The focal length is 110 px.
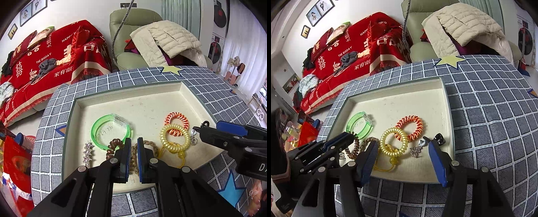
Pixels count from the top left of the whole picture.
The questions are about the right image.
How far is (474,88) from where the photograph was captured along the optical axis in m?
0.220

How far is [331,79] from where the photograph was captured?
1.166m

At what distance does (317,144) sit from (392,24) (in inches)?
60.27

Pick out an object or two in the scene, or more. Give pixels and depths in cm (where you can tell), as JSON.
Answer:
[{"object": "black clip", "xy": [439, 139]}, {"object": "orange coil tie", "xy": [410, 127]}, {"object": "silver charm", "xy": [417, 150], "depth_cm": 17.1}, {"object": "yellow coil tie", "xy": [393, 142]}, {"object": "checked grey tablecloth", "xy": [493, 118], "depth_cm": 15.5}, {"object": "green bangle", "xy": [359, 126]}]

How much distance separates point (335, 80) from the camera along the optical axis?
1.114 metres

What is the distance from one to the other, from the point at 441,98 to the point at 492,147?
149 millimetres

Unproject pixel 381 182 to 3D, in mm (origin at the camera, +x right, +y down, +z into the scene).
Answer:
(-40, 129, 153)

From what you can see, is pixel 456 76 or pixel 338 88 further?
pixel 338 88

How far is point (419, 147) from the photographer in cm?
17.3

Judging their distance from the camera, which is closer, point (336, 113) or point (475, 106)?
point (475, 106)

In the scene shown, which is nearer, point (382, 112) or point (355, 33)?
point (382, 112)

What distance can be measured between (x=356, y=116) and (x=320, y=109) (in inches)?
83.29

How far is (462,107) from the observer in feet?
0.657

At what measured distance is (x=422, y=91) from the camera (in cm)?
26.5

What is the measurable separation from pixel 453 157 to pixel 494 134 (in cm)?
10.0

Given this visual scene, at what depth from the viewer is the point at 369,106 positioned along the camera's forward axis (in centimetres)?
29.6

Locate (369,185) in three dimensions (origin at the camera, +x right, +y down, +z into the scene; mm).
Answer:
(-63, 141, 153)

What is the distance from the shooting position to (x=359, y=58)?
1.179 m
